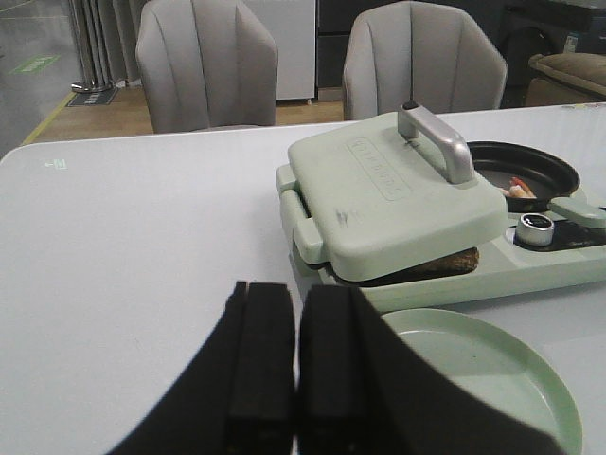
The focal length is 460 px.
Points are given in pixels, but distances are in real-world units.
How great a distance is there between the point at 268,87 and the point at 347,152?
121.9cm

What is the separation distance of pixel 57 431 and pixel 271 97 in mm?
1463

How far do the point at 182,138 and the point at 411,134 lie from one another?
1.642 ft

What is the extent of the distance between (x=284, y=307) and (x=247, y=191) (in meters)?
0.602

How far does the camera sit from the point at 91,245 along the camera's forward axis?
57.9cm

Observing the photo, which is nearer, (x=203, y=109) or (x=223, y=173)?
(x=223, y=173)

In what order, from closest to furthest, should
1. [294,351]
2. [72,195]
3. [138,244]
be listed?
[294,351], [138,244], [72,195]

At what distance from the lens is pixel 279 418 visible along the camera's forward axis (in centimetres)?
7.3

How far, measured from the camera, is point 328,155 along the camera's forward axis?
0.542 m

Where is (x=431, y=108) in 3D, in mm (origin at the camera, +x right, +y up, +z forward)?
(393, 302, 1437)

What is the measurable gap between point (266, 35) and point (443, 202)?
1382 mm

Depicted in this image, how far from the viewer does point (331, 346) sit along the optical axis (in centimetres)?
9.1

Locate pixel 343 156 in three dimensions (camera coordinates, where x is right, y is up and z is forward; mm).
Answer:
(45, 57, 532)

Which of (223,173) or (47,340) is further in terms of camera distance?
(223,173)

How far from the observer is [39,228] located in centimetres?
61.2

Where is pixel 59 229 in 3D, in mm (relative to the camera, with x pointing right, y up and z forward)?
(-318, -30, 609)

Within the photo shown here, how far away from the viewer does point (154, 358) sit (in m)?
0.422

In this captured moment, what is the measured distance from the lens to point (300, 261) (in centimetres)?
49.4

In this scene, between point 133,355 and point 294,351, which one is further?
point 133,355

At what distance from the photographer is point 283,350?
0.087 meters

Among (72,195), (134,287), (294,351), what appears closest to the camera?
(294,351)

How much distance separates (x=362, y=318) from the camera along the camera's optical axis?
0.095 m

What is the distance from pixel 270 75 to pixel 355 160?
4.045 ft
